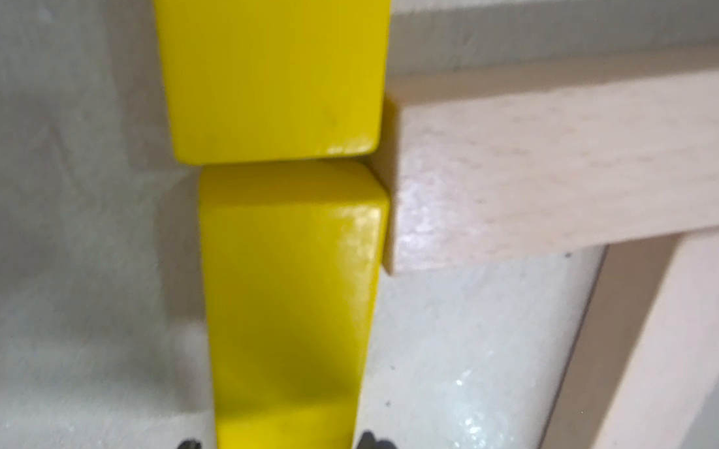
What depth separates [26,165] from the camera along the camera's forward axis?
65mm

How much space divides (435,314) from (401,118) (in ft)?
0.179

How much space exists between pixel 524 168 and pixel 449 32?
24 mm

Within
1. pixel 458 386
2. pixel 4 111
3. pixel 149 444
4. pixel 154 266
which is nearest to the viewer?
pixel 4 111

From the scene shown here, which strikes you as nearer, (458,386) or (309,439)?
(309,439)

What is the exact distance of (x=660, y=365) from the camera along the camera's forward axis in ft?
0.384

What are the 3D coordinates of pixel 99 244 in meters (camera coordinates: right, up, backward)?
(-0.048, -0.003, -0.075)

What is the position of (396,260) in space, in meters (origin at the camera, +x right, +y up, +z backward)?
(0.006, -0.006, -0.079)

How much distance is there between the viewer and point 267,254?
0.069 meters

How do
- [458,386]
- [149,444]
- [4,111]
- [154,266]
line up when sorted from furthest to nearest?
[458,386], [149,444], [154,266], [4,111]

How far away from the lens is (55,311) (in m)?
0.079

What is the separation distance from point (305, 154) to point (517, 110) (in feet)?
0.111

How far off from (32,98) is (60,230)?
0.022 meters

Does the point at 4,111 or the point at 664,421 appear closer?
the point at 4,111

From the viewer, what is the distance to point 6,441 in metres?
0.091

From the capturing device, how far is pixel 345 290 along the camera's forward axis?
2.98 inches

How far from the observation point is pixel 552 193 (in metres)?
0.081

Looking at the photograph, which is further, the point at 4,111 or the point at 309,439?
the point at 309,439

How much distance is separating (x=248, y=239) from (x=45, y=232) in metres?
0.039

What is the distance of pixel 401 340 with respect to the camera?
4.30 inches

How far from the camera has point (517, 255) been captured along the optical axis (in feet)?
0.283

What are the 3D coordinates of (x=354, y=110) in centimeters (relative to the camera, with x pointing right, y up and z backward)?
(-0.1, 1.5, -6.3)
